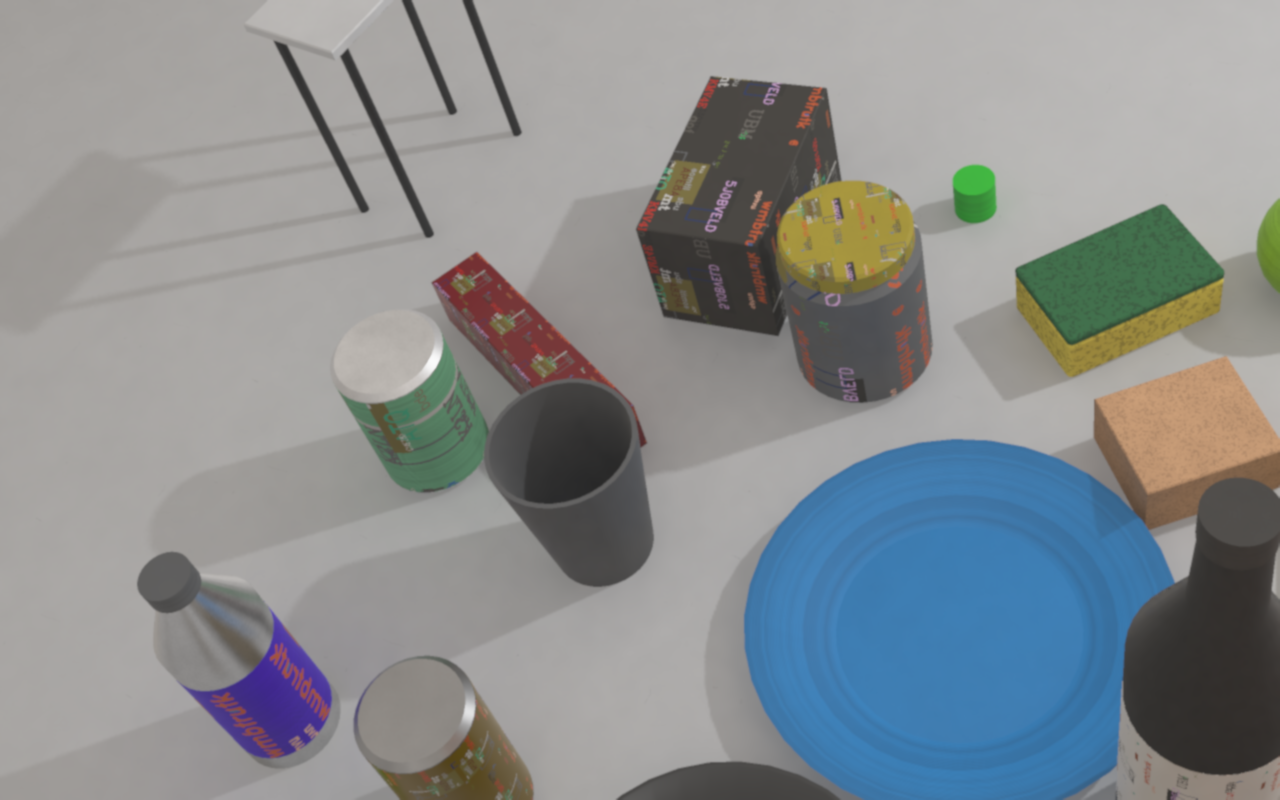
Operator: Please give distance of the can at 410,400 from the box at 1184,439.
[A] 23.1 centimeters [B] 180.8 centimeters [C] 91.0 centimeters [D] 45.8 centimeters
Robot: D
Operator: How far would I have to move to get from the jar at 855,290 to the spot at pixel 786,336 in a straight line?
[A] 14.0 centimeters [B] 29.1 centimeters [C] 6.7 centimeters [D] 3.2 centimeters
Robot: A
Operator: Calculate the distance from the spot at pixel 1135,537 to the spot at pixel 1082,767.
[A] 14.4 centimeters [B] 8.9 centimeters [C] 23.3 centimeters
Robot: A
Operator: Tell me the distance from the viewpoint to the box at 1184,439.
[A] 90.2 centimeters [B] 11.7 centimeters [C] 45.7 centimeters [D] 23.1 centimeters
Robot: A
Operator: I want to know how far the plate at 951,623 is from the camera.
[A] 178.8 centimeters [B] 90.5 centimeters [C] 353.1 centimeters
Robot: B
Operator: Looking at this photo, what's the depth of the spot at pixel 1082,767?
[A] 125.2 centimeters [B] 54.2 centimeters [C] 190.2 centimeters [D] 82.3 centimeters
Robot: D
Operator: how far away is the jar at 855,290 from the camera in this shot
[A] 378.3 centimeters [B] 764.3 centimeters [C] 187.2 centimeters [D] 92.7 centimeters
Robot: D
